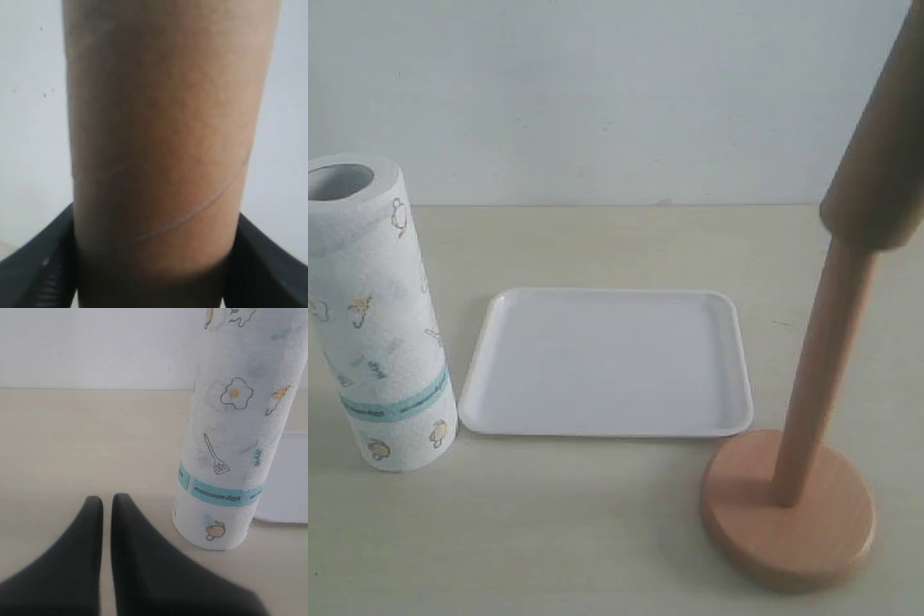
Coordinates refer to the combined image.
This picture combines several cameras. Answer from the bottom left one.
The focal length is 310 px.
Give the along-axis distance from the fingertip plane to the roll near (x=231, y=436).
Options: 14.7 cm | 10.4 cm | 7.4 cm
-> 14.7 cm
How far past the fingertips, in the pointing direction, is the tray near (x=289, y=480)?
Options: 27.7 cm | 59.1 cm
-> 27.7 cm
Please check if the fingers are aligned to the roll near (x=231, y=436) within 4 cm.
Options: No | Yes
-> No
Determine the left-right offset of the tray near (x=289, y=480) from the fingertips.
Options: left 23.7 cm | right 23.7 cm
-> right 23.7 cm
